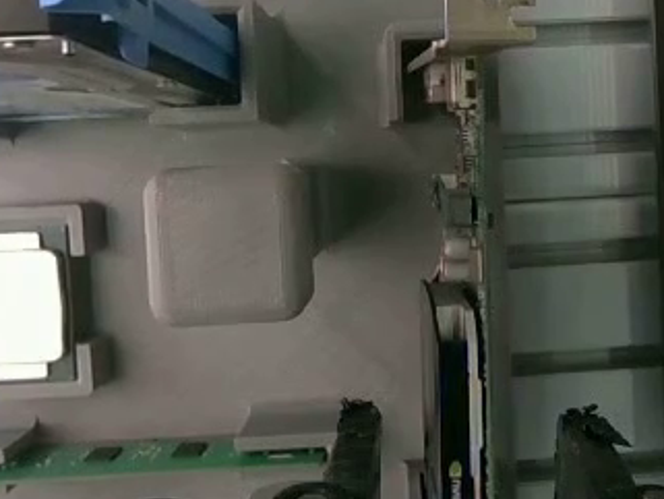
How far does pixel (212, 148) lie from the point of view of this shot? Roughly is fine.
Estimated at 29 centimeters.
Need the farther of pixel (363, 334) and pixel (114, 56) from the camera.
It's pixel (363, 334).
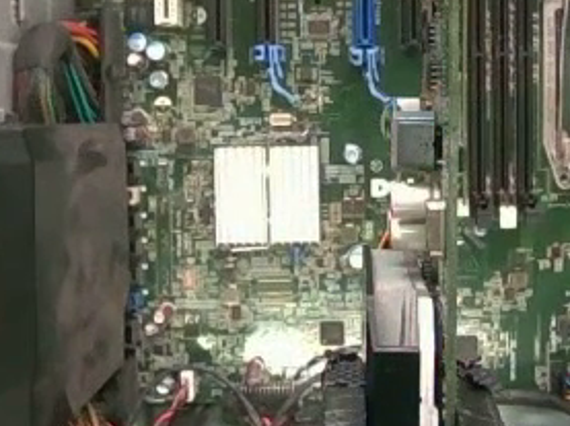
How far does the gpu at (400, 394) lie from the point of view of this shot? Roughly is fine.
Estimated at 13 centimeters.
Need the farther of pixel (1, 17) and pixel (138, 145) from the camera.
It's pixel (138, 145).
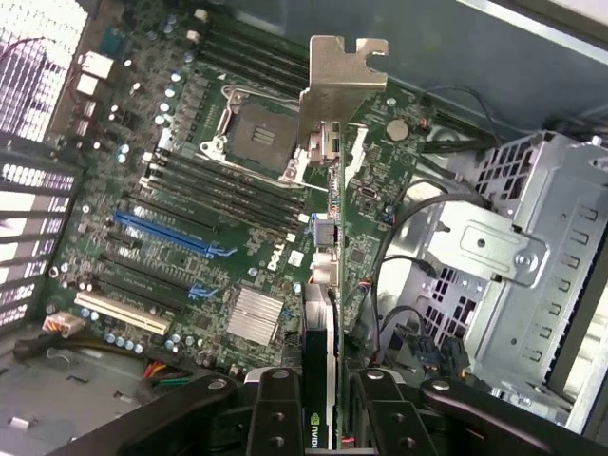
How far does pixel (117, 187) lie from the point of view of this shot? Roughly is fine.
Estimated at 35 centimeters.
Need the farther of the processor socket at (252, 134) and the metal drive cage at (513, 247) from the camera.
It's the processor socket.
